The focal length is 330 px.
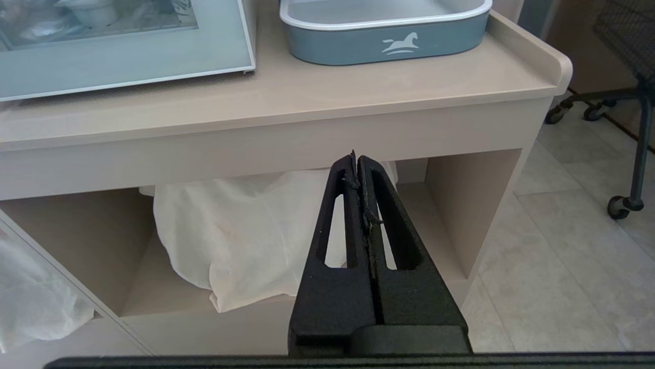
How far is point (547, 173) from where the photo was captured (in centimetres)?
151.8

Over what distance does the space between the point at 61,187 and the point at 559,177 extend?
5.786 ft

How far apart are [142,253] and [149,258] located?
0.081 feet

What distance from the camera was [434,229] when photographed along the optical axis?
870 mm

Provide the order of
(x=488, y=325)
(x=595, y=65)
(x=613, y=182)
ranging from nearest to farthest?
(x=488, y=325), (x=613, y=182), (x=595, y=65)

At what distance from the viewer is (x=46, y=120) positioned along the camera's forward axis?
0.44m

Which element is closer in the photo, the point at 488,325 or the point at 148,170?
the point at 148,170

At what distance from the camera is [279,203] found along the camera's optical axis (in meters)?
0.66

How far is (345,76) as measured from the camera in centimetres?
48.4

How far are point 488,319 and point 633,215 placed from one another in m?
0.83

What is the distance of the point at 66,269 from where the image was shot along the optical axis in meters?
0.62

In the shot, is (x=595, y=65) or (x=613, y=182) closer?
(x=613, y=182)

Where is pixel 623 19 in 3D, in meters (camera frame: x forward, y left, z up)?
(1.380, -1.225, 0.685)

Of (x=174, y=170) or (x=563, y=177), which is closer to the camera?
(x=174, y=170)

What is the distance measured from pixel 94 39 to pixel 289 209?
0.40 meters

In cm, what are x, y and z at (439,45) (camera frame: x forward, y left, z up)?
(50.0, -16.7, 20.9)

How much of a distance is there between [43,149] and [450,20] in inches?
22.76

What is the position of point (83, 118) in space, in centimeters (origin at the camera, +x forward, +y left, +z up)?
(44.1, 32.7, 8.8)

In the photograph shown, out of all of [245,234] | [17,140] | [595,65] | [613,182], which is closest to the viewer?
[17,140]

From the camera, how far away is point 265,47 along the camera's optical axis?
56.9cm

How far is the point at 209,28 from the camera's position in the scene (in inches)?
17.41

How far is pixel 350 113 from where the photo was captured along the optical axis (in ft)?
1.40

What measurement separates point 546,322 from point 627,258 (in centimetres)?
45.7
